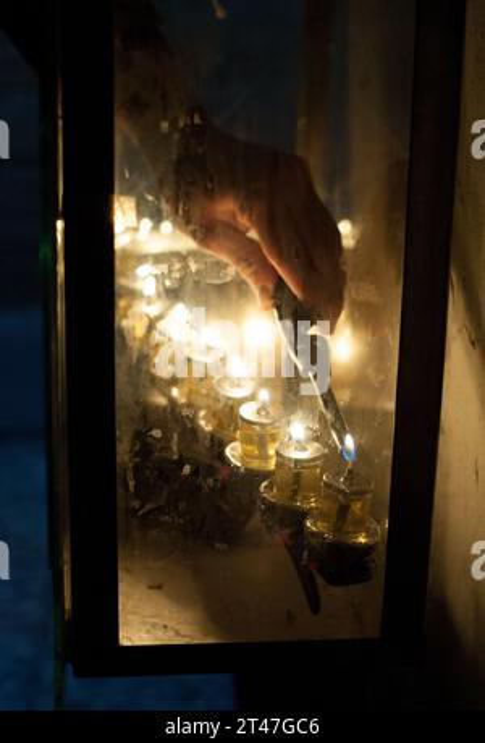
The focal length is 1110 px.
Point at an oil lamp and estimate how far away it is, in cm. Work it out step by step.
Location: (343, 528)
Opposite edges: (341, 583), (350, 462)
Size in pixels = √((350 - 341)² + (583 - 462)²) = 121 px
True size ≈ 7.0 cm
Depth = focal length × true size / size in pixels = 1110 × 7.0 / 121 = 64.2 cm
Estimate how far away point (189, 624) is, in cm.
64.3
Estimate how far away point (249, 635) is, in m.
0.635
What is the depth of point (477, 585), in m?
0.610
